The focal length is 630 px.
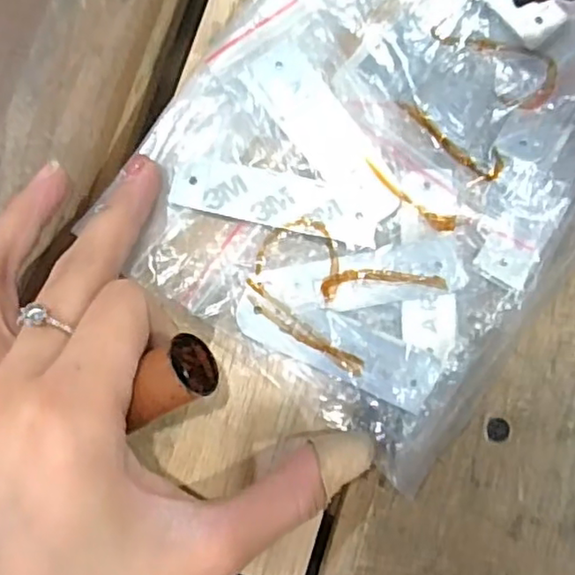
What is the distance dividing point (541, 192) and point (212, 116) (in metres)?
0.109

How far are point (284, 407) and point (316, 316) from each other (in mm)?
30

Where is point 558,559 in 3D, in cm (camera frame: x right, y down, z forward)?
(8.4, 8.5, 19.3)

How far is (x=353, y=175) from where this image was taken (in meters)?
0.201

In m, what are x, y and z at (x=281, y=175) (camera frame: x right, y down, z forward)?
(-0.002, -0.035, 0.200)

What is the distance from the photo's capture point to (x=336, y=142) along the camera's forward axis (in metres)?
0.202

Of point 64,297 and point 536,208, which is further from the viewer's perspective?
point 536,208

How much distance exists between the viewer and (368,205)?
0.652 ft

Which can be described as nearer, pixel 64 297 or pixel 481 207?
pixel 64 297

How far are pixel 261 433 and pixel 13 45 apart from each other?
148 mm

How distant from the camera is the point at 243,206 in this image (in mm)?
198

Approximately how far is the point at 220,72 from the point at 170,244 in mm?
58

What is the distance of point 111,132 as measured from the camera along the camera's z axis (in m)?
0.222

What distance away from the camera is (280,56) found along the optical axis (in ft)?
0.670

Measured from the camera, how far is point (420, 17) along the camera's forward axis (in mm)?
211

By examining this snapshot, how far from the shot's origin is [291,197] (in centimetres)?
19.8

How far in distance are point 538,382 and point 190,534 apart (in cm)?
11.9

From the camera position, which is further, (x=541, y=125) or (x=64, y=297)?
(x=541, y=125)

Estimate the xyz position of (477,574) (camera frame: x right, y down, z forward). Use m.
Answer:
(0.059, 0.090, 0.192)

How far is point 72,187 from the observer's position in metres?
0.205

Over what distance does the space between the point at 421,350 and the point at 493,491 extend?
50 millimetres
